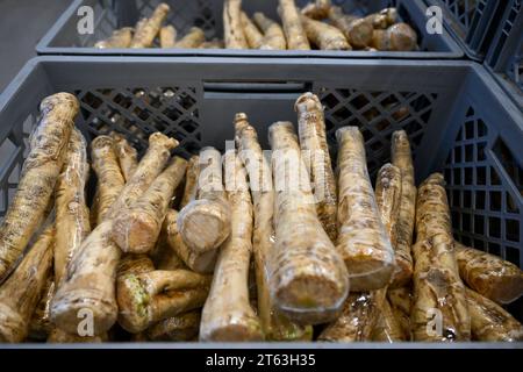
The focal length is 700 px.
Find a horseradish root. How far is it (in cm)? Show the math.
Pixel: (263, 234)
Endpoints: (242, 113), (281, 338)
Span in the image = √((281 − 242)² + (338 − 113)²) = 228 px
True span ≈ 23.0 cm
Depth = focal length × true span ÷ span in the image = 700 × 23.0 ÷ 228 = 70.6 cm
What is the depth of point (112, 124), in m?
0.913
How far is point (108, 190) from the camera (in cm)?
79.8
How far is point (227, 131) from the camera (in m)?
0.909
